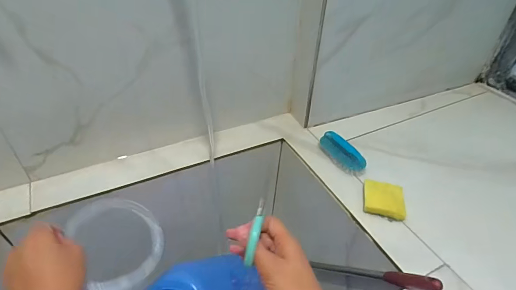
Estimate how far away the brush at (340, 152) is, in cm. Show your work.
Edge pixels: (322, 135), (363, 171)
True size across the view ≈ 11.8 cm
Apparent size = √((363 − 322)² + (171 − 135)²) = 55 px
Focal length ≈ 330 px
Depth = focal length × true size ÷ apparent size = 330 × 11.8 ÷ 55 = 70.8 cm
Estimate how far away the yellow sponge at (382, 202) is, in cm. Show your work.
Edge pixels: (363, 200), (404, 201)
True size across the view ≈ 7.8 cm
Apparent size = √((404 − 363)² + (201 − 200)²) = 41 px
Depth = focal length × true size ÷ apparent size = 330 × 7.8 ÷ 41 = 62.8 cm
